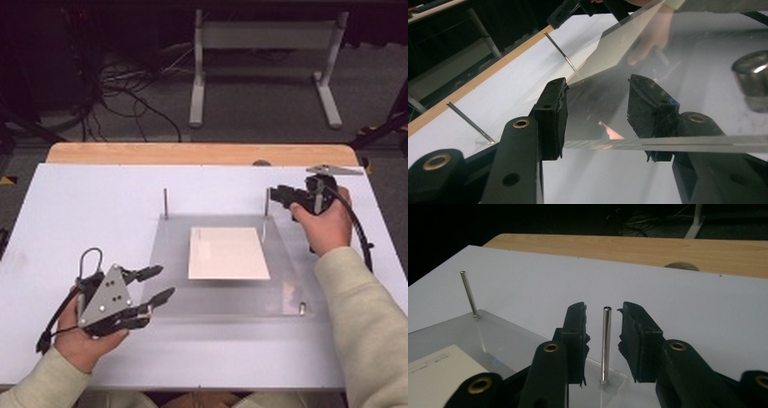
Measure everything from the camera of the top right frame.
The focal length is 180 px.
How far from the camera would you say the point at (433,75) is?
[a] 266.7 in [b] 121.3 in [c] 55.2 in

[c]

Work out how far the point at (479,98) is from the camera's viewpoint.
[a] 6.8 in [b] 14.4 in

[b]

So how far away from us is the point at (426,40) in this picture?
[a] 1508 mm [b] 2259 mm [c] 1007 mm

[a]

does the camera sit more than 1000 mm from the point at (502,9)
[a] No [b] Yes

[b]

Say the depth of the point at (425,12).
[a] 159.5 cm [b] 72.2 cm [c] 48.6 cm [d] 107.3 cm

[d]

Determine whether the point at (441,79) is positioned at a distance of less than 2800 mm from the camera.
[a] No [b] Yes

[b]

